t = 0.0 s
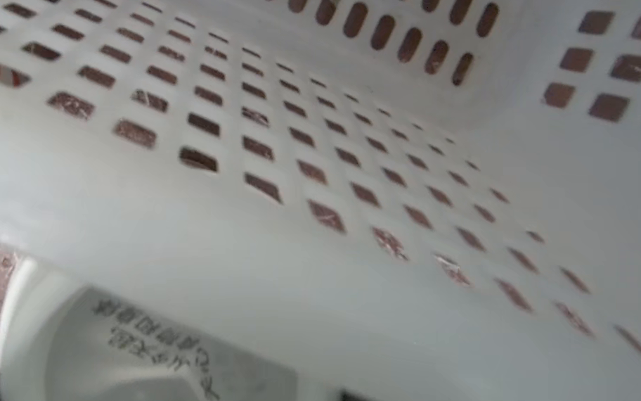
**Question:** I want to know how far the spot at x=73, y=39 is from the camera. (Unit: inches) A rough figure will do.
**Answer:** 3 inches.

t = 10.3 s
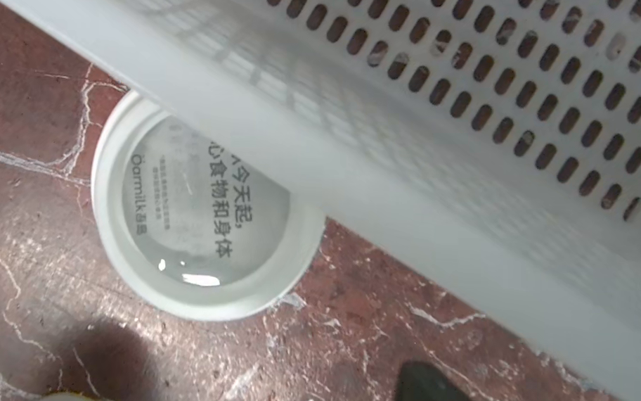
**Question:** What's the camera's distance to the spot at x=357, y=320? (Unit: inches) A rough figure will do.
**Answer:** 9 inches.

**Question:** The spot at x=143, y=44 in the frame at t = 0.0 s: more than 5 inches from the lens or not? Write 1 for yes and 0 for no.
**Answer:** 0

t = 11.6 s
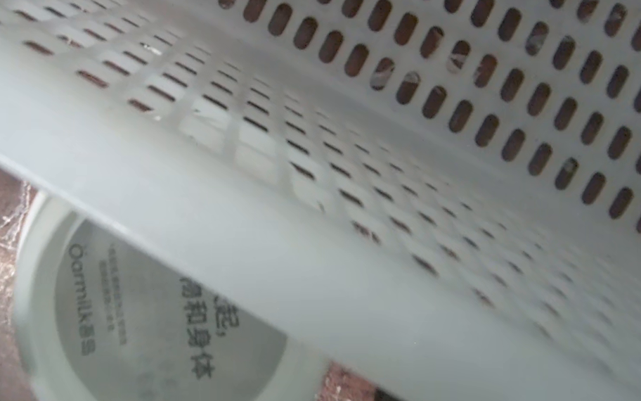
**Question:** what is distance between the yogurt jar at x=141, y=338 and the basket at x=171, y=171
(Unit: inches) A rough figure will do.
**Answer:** 2 inches.

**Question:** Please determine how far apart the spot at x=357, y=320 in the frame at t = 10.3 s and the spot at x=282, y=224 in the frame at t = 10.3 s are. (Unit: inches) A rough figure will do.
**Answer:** 4 inches.

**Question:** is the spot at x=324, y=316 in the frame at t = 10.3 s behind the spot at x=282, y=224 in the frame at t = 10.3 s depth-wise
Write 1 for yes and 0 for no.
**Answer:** 1

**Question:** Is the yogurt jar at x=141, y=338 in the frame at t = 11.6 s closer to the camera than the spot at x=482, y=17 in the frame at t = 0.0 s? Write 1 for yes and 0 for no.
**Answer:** 1

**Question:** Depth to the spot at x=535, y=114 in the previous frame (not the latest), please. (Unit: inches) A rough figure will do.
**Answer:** 9 inches.

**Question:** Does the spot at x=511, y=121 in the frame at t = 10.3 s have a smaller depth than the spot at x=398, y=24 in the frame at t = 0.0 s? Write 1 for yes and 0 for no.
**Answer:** 0

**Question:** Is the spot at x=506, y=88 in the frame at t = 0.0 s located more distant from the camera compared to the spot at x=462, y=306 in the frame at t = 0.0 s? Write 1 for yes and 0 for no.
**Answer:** 1

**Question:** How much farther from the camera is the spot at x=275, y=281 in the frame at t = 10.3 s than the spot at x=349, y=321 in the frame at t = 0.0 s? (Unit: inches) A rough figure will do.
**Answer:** 3 inches.

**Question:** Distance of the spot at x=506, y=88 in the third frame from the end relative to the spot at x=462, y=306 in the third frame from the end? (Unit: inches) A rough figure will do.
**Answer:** 5 inches.

